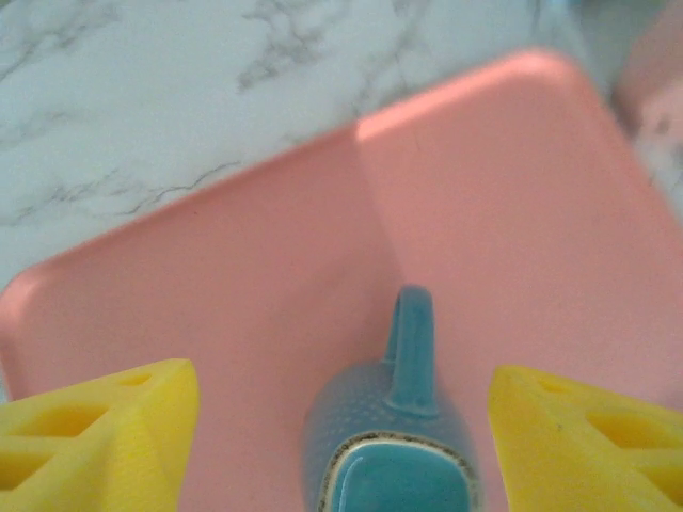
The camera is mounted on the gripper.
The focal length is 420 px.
Which way should a virtual pan shift the view, left or right, so that the pink tray located at [496, 191] drifts toward the edge?
(A) left (B) right

A

For the part of the pink tray located at [496, 191] to be deleted by the crop, which half of the frame should be trimmed off, left or right?
(A) right (B) left

A

